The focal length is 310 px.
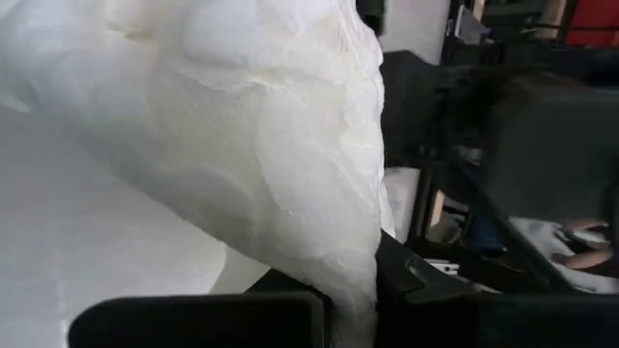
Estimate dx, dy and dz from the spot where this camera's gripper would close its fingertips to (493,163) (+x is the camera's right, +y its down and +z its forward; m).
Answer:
(0.079, -0.026, 0.043)

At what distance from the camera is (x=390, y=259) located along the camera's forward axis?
0.072 meters

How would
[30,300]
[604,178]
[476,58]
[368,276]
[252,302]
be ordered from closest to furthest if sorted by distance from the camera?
[252,302]
[368,276]
[604,178]
[30,300]
[476,58]

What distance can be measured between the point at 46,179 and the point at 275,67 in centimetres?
18.5

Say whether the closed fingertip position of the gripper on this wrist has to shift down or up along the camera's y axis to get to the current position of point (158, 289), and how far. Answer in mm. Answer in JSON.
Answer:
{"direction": "down", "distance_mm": 73}

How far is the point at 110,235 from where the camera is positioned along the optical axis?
8.58 inches

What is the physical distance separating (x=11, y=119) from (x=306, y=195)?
186 mm

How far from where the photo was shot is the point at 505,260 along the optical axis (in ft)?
1.801

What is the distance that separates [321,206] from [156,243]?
0.706 feet

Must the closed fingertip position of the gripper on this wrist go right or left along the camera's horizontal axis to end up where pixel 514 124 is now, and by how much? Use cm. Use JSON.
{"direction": "right", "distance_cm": 8.4}

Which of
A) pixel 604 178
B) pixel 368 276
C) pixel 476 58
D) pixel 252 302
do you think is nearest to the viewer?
pixel 252 302

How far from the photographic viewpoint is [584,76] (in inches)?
16.82

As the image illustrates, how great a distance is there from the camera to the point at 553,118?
0.140 metres

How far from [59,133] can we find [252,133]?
173 millimetres

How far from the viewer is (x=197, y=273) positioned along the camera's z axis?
0.924 ft

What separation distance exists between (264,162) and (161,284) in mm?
234

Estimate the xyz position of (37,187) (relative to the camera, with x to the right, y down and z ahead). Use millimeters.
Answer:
(-160, 6, 180)

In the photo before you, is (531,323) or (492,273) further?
(492,273)

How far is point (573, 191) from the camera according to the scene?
0.469 ft

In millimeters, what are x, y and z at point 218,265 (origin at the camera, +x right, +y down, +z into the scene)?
(-90, 84, 299)

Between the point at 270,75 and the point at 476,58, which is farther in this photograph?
the point at 476,58

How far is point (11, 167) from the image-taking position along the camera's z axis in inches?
6.70

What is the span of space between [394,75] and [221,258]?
8.76 inches

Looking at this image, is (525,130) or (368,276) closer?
(368,276)

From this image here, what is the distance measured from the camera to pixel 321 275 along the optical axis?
6.5 centimetres

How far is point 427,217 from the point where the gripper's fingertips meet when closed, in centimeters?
58.6

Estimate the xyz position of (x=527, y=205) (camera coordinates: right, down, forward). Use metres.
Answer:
(0.104, 0.014, 0.150)
